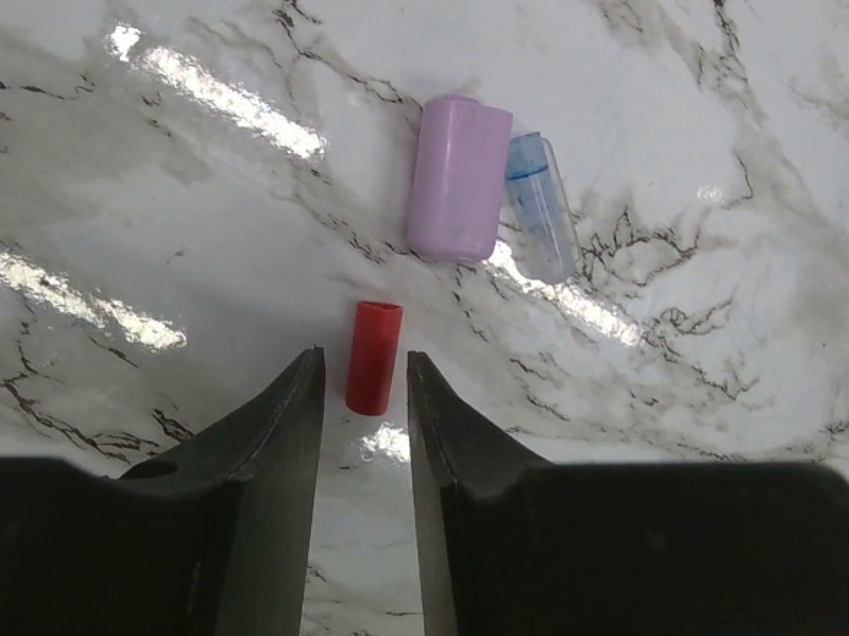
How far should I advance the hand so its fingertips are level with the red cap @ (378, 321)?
1.2 centimeters

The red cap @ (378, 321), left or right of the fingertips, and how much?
right by 0.3 centimeters

